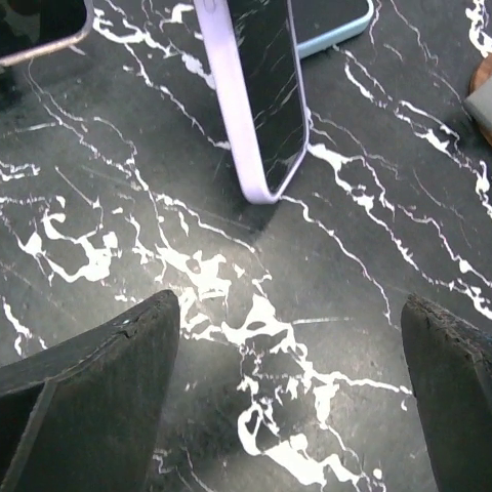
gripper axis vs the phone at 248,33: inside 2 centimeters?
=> no
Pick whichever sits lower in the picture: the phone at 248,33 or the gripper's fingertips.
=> the gripper's fingertips
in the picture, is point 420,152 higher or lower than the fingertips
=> higher
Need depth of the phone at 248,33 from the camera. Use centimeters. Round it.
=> 16 centimeters
